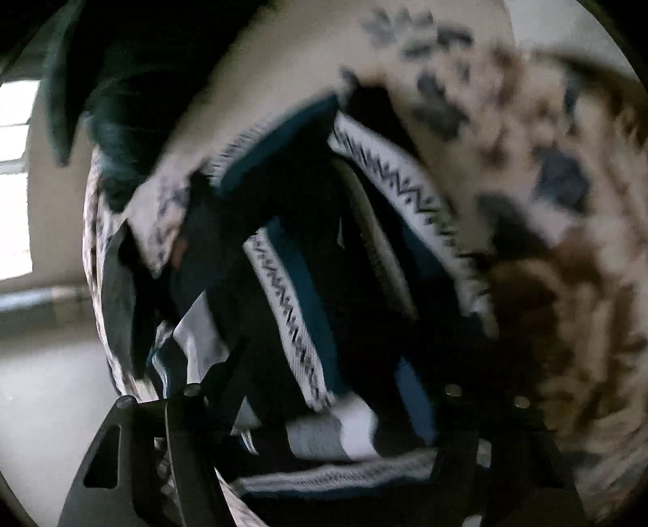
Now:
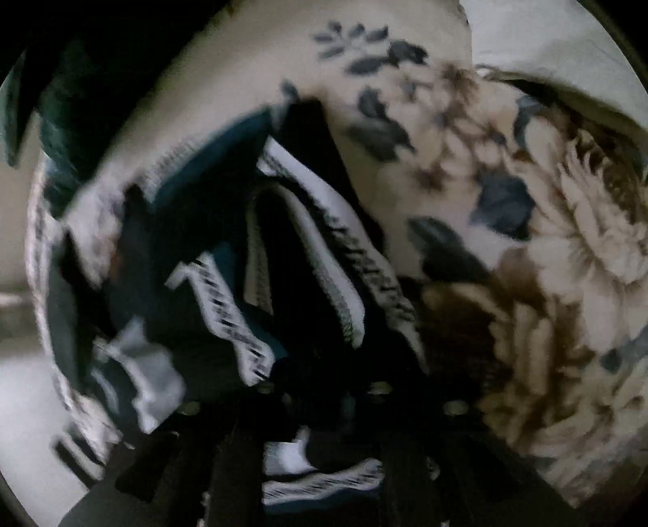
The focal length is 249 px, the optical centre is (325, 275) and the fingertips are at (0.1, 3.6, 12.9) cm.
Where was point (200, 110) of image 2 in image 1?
[260, 99]
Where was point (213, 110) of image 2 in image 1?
[274, 98]
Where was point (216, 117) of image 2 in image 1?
[278, 104]
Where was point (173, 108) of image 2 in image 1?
[231, 100]
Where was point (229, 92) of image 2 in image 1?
[289, 80]
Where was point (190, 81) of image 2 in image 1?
[245, 74]
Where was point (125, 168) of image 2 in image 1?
[188, 158]
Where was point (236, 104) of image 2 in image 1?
[298, 91]
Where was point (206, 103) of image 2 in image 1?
[266, 93]
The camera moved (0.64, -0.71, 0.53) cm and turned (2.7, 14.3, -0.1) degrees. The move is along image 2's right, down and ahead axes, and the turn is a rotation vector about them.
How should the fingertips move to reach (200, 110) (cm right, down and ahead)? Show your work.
In image 1: (260, 99)
Lens distortion: too large to triangulate
Depth: about 14.8 cm
Right of the camera: about -10.0 cm
Down from the camera: about -13.2 cm
From the fingertips = (right, down, depth) - fingertips = (-10.0, -13.2, 14.8) - (0.1, 3.6, 12.9) = (-10.1, -16.8, 1.9) cm
Would closing now pinch that exact spot? no
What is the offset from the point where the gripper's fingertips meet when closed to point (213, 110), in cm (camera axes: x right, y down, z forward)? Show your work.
In image 1: (274, 98)
Lens distortion: too large to triangulate
Depth: about 14.4 cm
Right of the camera: about -8.5 cm
Down from the camera: about -12.5 cm
From the fingertips = (right, down, depth) - fingertips = (-8.5, -12.5, 14.4) - (0.1, 3.6, 12.9) = (-8.6, -16.1, 1.5) cm
Would closing now pinch that exact spot? no
